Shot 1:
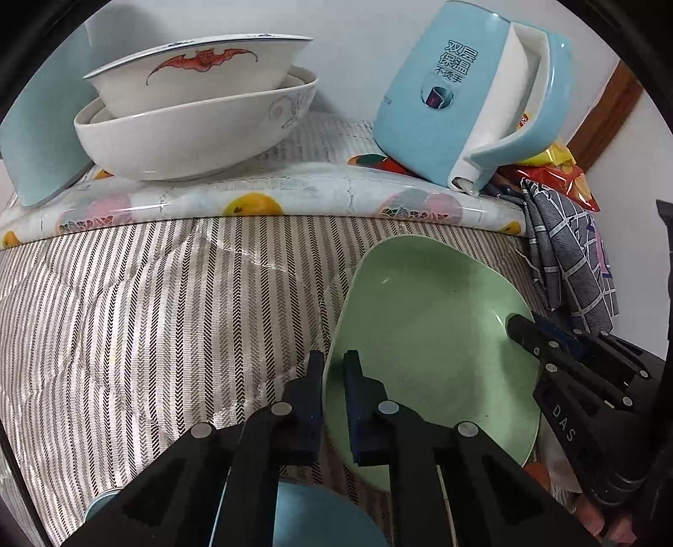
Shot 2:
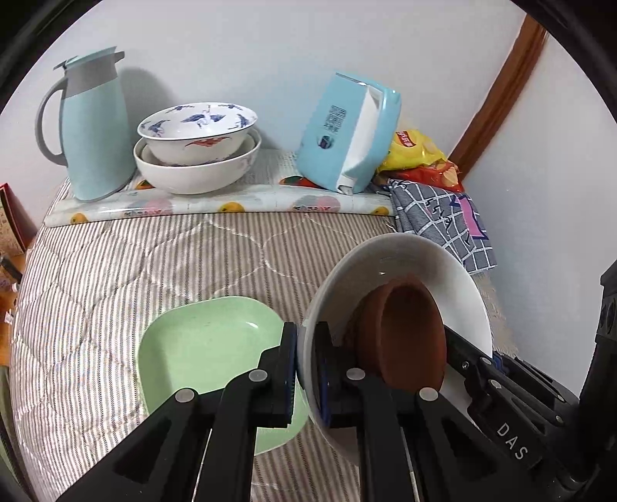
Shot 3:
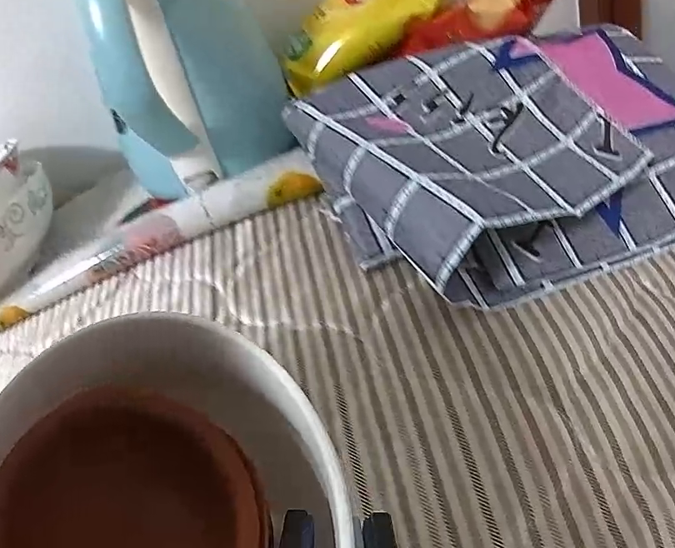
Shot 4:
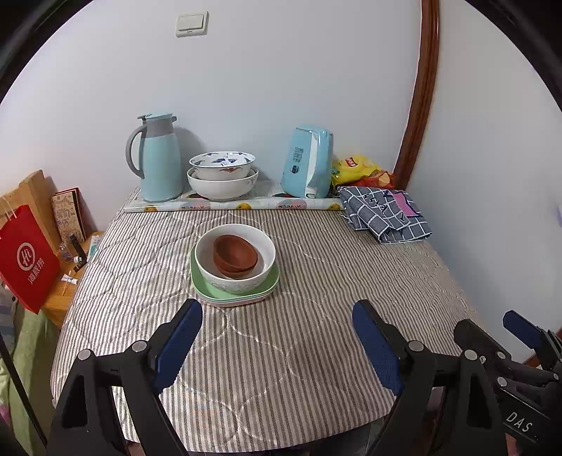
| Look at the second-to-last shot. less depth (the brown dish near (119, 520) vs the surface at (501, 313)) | The brown dish near (119, 520) |
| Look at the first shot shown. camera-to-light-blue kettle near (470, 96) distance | 14 centimetres |
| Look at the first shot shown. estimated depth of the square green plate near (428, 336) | 15 centimetres |
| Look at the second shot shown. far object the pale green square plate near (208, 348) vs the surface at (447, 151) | The surface at (447, 151) |
